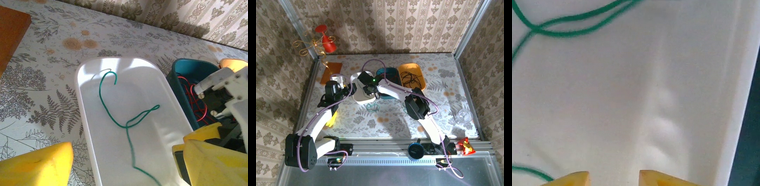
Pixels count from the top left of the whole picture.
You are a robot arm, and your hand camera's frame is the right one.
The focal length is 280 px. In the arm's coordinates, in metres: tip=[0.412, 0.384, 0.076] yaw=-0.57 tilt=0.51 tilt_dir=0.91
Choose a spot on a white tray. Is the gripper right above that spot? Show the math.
White tray: pixel (750, 52)
Where the gripper would land: (608, 153)
Offset right in the picture ≈ 0.078 m
Offset up in the picture ≈ 0.054 m
Picture right, in the arm's axes = (cos(yaw), sin(yaw)) = (cos(-0.57), sin(-0.57)) = (0.842, -0.540)
Picture up, in the arm's axes = (-sin(yaw), cos(yaw)) = (0.540, 0.842)
Move = offset right × picture right + offset up × picture up = 0.078 × (0.842, -0.540) + 0.054 × (0.540, 0.842) = (0.095, 0.003) m
Goal = tip + move = (0.412, 0.384) + (0.095, 0.003) = (0.507, 0.387) m
Length of the move = √(0.095² + 0.003²) = 0.095 m
Lined up (within 0.02 m)? 0.095 ≥ 0.02, so no
